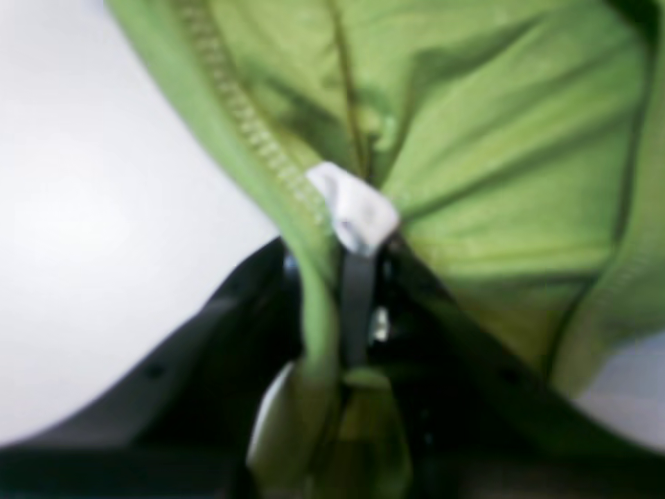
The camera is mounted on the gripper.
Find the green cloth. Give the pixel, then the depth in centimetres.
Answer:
<506, 159>, 12.0 centimeters
